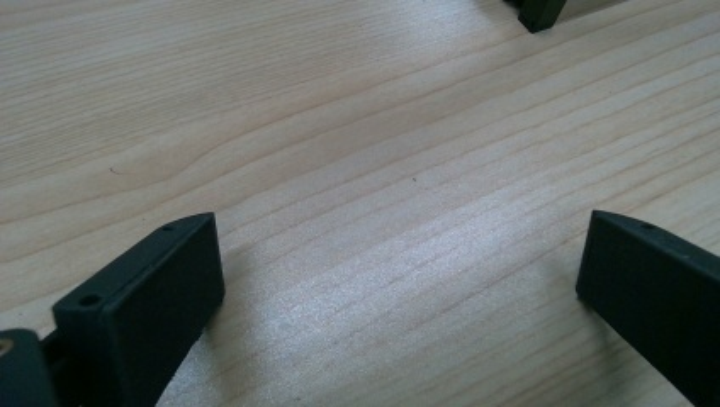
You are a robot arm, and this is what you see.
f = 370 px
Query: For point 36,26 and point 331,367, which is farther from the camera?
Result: Point 36,26.
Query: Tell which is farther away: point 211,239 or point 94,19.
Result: Point 94,19.
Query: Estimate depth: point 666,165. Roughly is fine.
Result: 2 inches.
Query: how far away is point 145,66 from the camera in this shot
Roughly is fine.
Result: 3 inches.
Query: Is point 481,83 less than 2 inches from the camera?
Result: Nope.
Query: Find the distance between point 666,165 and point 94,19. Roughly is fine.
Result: 4 inches.
